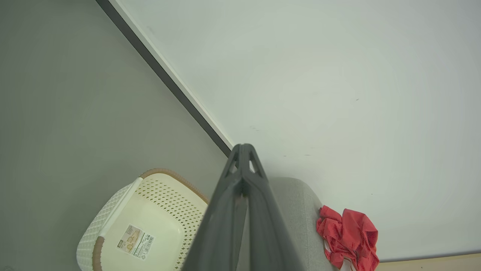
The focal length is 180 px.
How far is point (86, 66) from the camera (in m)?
0.459
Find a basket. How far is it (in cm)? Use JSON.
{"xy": [150, 210], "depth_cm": 49.6}
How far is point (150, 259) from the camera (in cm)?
45.3
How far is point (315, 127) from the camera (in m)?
0.698
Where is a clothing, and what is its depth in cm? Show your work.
Position in the image: (350, 235)
Opposite edges: (322, 238), (377, 238)
Span in pixels = 377 - 322 = 55 px
Physical span ~ 16.5 cm
Depth = focal length * physical span / span in pixels = 180 * 16.5 / 55 = 54.0 cm
